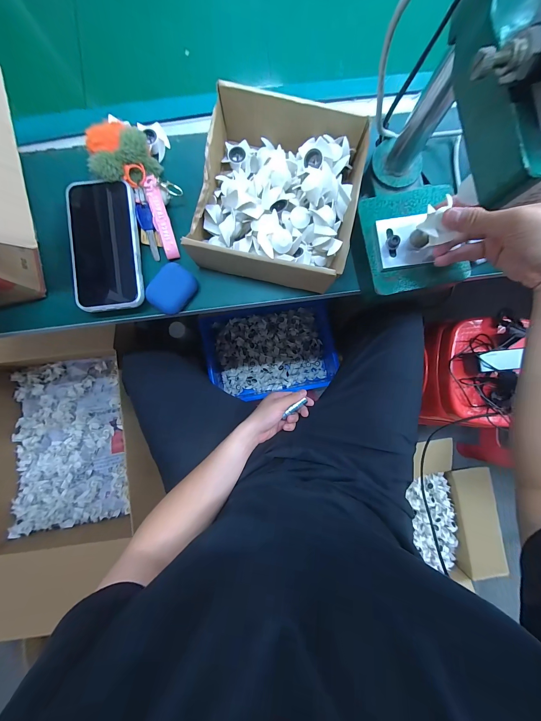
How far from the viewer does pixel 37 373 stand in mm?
817

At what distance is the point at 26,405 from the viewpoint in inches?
32.15

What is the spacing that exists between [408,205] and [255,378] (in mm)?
782

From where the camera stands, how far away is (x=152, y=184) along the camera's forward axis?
33.8cm

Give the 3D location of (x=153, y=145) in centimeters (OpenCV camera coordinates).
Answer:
(-15.9, -29.4, 35.7)

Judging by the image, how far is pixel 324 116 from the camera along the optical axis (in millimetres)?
329

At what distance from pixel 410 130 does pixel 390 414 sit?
1.359 feet

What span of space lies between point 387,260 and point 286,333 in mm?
722

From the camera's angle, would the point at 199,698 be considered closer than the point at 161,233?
Yes

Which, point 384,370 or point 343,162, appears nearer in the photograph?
point 343,162

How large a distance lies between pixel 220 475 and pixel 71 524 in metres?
0.717

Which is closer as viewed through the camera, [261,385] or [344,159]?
[344,159]

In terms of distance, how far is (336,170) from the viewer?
0.322m

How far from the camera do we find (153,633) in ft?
0.738

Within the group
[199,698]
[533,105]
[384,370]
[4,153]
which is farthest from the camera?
[384,370]

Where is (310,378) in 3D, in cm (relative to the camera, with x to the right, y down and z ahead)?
(16.9, 7.5, 106.1)

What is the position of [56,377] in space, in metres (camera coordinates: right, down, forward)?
(-0.680, 0.054, 0.828)

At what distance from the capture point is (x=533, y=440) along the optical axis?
0.949ft

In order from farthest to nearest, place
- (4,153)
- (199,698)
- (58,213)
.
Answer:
(58,213)
(4,153)
(199,698)

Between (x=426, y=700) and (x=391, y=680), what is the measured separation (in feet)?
0.066

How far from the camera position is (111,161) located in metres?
0.320

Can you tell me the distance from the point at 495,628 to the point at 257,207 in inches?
16.91

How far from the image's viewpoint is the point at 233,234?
1.082 feet
